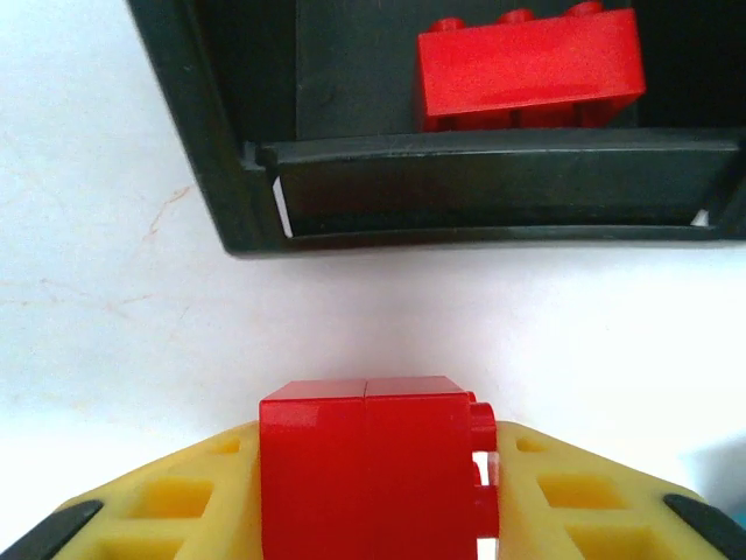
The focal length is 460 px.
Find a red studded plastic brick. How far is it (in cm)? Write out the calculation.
Pixel: (525, 70)
Edges: (419, 69), (641, 62)
Apparent span = √((641 - 419)² + (69 - 62)²) = 222 px
True span ≈ 4.8 cm
Distance from the camera = focal length × true span / apparent span = 460 × 4.8 / 222 = 9.9 cm
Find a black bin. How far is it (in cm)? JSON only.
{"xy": [288, 92], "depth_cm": 12.4}
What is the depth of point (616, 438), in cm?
12.5
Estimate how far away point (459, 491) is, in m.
0.079
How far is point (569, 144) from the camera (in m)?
0.088
